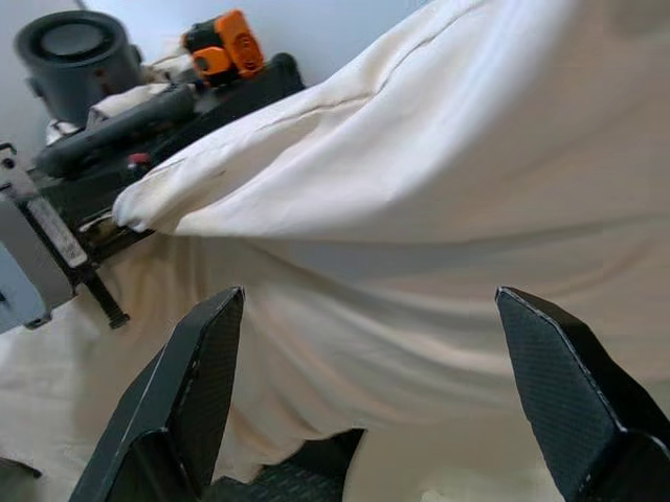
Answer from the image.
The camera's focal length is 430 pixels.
How far away does the point at column 197, row 394 sit from the point where this was shot? (Unit: centimeters) Round it. Format: JSON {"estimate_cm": 8}
How far is the point at column 190, row 380 from where the picture was taken? (Unit: centimeters) Round it. Format: JSON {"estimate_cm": 7}
As seen in the photo, which lies farther from the camera: the point at column 555, row 416 or the point at column 161, row 64? Format: JSON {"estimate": "point at column 161, row 64"}
How far from the point at column 555, row 416 is the point at column 197, row 394? (Unit: centimeters) Round it. Format: JSON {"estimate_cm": 7}
